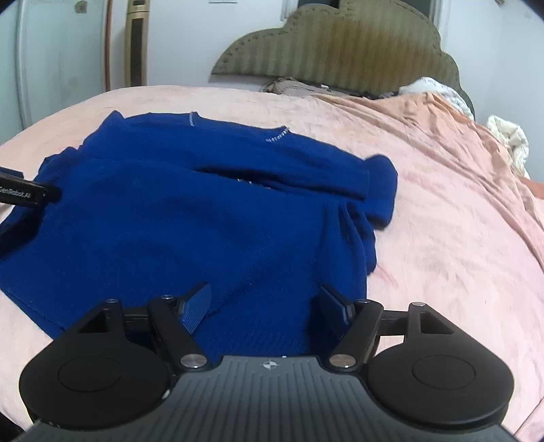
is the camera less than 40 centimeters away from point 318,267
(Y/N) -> Y
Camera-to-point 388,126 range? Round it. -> The depth is 53 centimeters.
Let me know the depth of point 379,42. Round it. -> Maybe 119 centimeters.
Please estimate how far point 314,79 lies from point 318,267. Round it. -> I get 155 centimeters.
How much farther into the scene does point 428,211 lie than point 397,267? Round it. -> 8 centimeters behind.
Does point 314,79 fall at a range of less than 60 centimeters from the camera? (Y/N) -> N
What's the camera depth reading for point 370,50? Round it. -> Somewhere near 123 centimeters.
